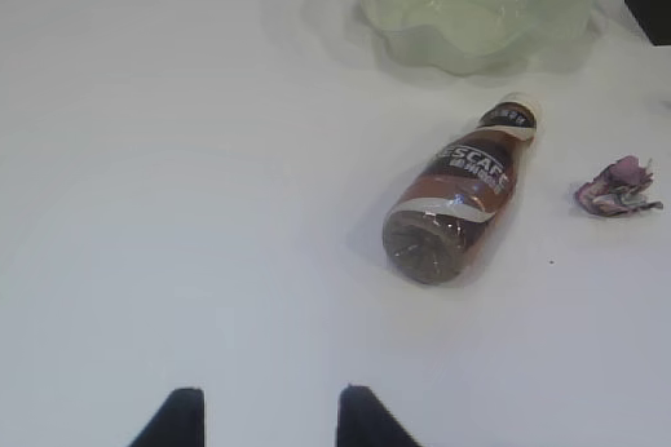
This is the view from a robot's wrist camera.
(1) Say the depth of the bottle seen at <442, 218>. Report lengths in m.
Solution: approx. 0.365 m
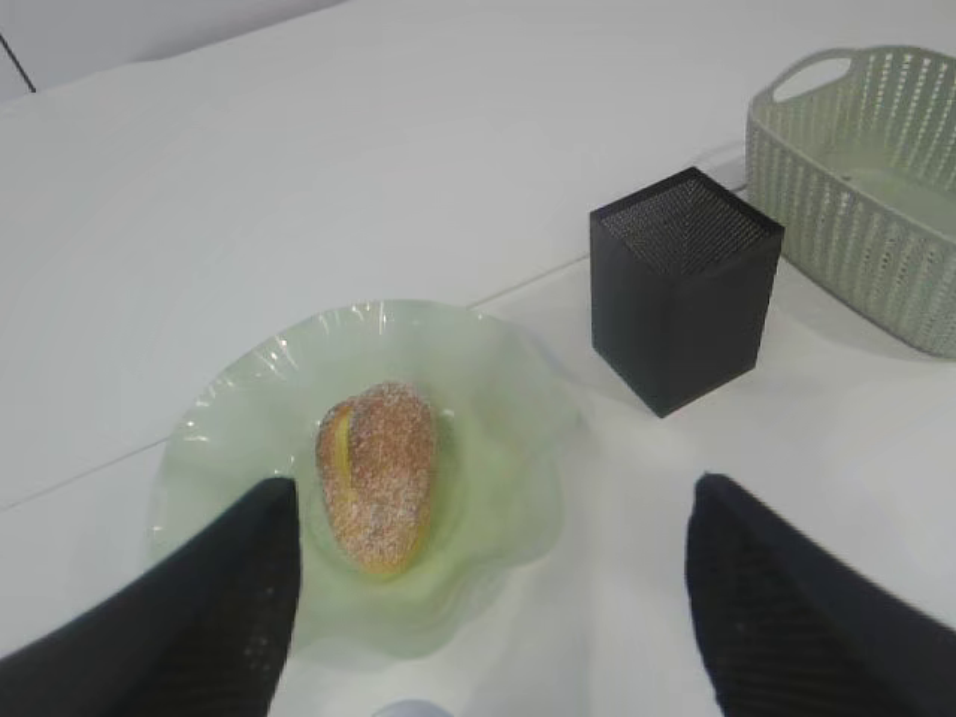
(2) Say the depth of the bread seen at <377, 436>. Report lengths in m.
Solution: approx. 0.367 m
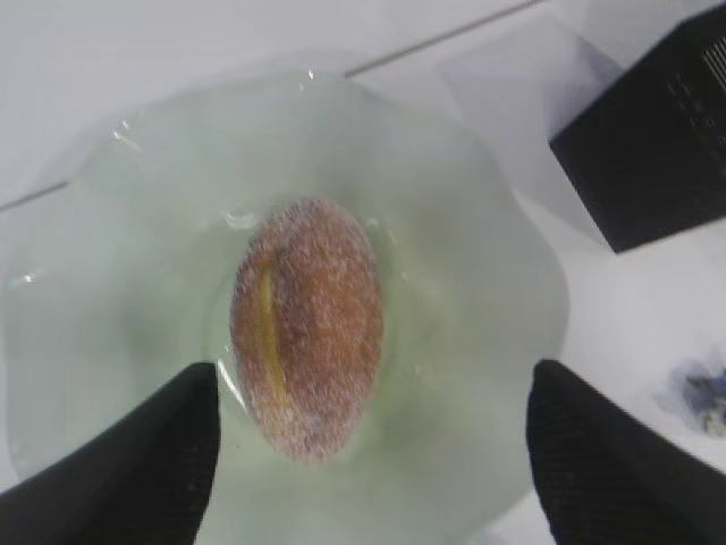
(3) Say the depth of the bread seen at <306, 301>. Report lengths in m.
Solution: approx. 0.208 m
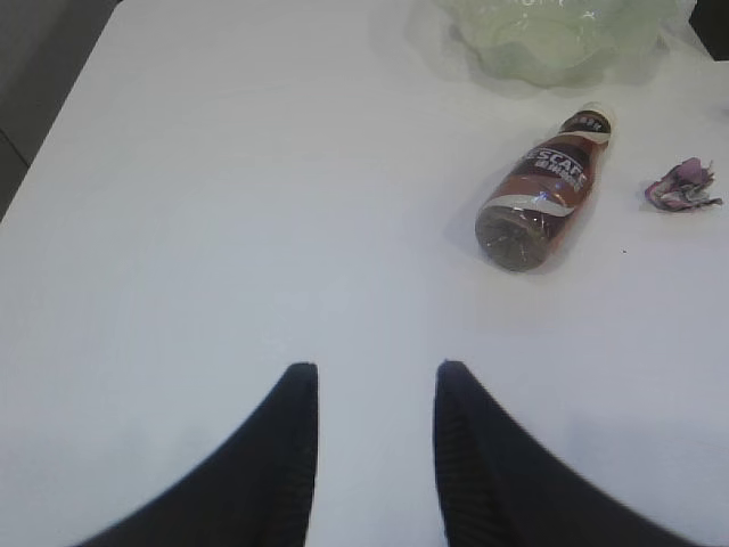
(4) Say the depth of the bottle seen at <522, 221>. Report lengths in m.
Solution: approx. 0.366 m
